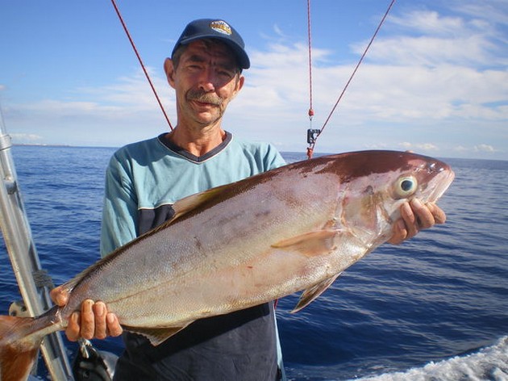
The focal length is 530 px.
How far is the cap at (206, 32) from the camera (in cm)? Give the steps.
Endpoints: (173, 49), (250, 64)
True size ≈ 17.9 cm
Size in pixels = √((250 - 173)² + (64 - 49)²) = 78 px
Depth = focal length · true size / size in pixels = 530 · 17.9 / 78 = 121.6 cm
